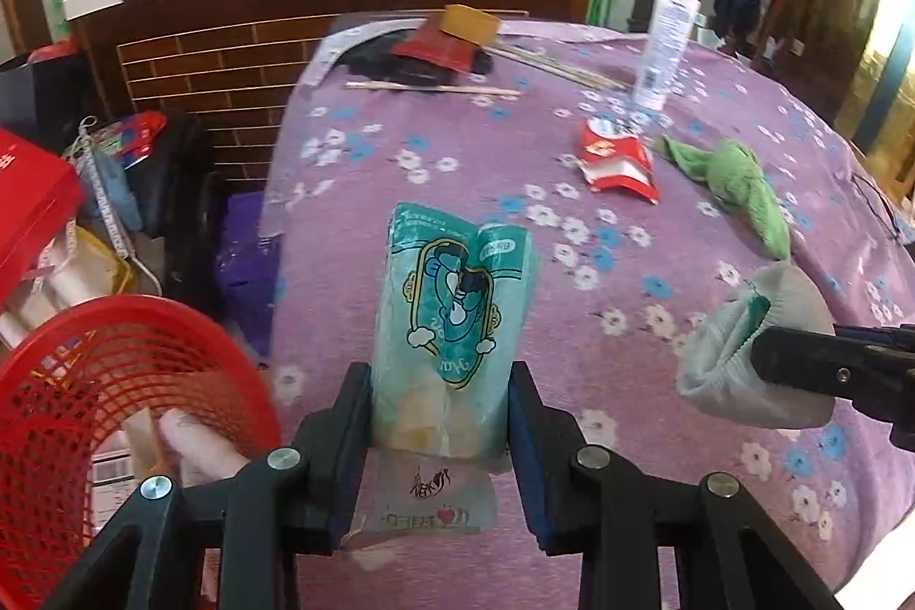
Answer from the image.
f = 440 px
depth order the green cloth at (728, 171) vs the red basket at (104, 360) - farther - the green cloth
